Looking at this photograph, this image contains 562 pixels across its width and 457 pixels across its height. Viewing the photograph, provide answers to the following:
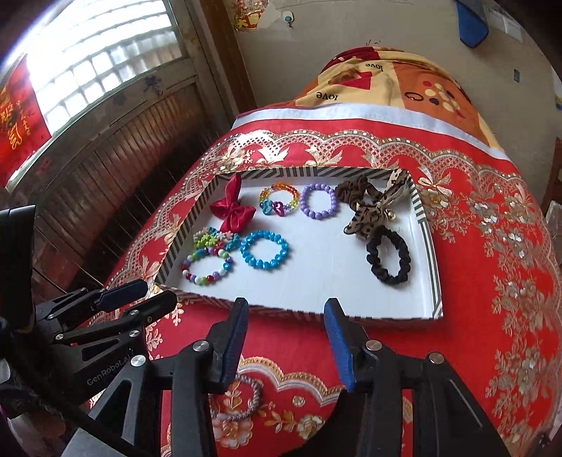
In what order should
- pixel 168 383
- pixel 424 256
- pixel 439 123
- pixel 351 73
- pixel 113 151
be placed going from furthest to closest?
pixel 351 73
pixel 113 151
pixel 439 123
pixel 424 256
pixel 168 383

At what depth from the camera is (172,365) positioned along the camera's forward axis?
6.7cm

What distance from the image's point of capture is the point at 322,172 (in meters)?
0.32

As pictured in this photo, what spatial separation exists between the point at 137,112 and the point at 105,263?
401 mm

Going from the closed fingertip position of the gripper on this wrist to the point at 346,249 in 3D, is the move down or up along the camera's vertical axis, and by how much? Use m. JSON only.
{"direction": "up", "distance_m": 0.038}

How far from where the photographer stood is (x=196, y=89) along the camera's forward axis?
53.0cm

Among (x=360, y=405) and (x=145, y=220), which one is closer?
(x=360, y=405)

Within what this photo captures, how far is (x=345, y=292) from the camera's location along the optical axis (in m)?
0.23

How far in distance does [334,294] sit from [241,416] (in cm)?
16.6

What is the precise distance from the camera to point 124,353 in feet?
0.27

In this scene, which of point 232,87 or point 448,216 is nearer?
point 448,216

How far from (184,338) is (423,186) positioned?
1.406 ft

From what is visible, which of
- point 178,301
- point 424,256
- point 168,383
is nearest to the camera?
point 168,383

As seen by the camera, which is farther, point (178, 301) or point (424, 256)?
point (178, 301)

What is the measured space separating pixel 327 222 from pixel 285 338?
0.532 feet

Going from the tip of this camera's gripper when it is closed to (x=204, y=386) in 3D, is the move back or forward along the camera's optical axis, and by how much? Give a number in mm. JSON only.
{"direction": "back", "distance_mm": 69}

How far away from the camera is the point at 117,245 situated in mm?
446

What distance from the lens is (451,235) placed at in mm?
238

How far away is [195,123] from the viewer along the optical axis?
58.4 cm

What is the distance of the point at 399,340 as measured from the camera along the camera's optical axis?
0.608 feet

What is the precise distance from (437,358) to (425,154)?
15.79 inches

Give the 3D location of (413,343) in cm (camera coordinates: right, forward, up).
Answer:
(13.4, 17.9, -9.6)

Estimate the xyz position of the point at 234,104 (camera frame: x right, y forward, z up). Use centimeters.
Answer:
(-18.5, 68.2, 55.7)

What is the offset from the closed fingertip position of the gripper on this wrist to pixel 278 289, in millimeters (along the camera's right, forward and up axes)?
(-6, 119, -10)

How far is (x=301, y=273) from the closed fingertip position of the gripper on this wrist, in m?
0.13

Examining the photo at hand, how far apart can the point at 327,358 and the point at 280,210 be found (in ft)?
0.69

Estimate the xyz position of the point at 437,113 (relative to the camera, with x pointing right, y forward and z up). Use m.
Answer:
(0.340, 0.313, 0.300)
